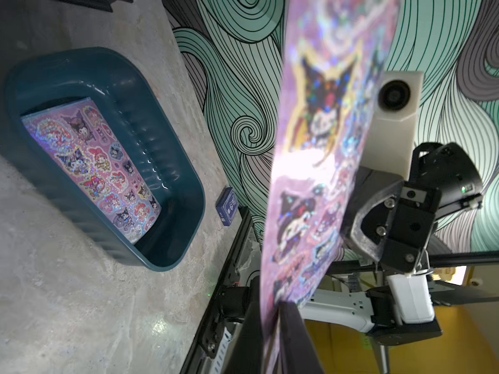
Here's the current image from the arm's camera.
What translation, sideways and vertical only, points the jaws at the pink sticker sheet at 69,129? In cm, please.
Answer:
The alignment correction needed for the pink sticker sheet at 69,129 in the end effector's frame is 22.6 centimetres left and 4.0 centimetres up.
How far apart sideways are the gripper tips and the dark teal storage box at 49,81, and in what direction? In cm, please.
Answer:
The side-to-side move that centers the gripper on the dark teal storage box is 23.8 centimetres left.
vertical offset, wrist-cam image, gripper line to the dark teal storage box
In cm, please.
Answer:
In the tool frame, the up-or-down offset from the tool line to the dark teal storage box is 8.5 centimetres up.
